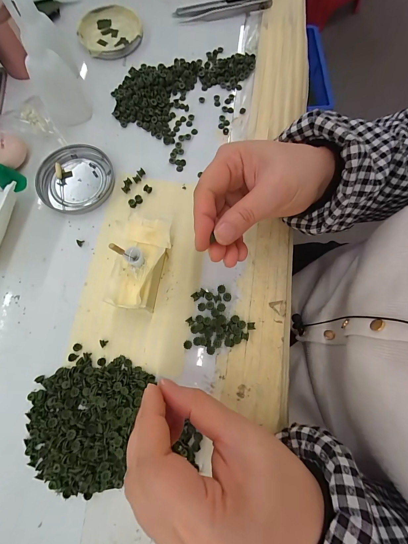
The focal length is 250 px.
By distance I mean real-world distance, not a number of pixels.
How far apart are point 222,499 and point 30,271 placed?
24.7 centimetres

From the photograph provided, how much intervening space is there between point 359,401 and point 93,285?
257mm

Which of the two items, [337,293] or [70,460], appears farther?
[337,293]

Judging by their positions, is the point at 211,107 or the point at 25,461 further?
the point at 211,107

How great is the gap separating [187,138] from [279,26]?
20.6 cm

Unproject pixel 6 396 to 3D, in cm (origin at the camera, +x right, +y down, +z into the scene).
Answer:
(-17.3, 10.9, 22.1)

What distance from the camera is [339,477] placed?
0.479ft

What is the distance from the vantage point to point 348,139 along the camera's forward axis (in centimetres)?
18.6

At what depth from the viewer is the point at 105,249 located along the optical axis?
25.5cm

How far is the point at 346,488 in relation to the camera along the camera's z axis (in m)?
0.141

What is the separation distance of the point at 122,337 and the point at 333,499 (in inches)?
7.28

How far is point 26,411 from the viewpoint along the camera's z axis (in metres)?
0.215

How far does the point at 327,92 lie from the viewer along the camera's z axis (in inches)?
31.25

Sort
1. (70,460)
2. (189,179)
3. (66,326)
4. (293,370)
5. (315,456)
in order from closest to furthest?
(315,456) < (70,460) < (66,326) < (189,179) < (293,370)

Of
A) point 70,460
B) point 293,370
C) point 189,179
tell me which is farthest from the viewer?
point 293,370

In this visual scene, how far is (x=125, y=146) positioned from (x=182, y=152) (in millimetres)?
66

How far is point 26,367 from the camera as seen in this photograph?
0.744ft

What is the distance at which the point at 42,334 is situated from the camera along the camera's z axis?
0.234 metres

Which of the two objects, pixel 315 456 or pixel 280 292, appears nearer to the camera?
pixel 315 456

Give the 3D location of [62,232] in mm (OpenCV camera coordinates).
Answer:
(-145, -41, 258)

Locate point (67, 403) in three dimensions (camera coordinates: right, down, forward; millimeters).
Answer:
(-114, 110, 212)

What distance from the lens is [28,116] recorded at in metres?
0.268

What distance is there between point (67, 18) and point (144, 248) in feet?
1.218
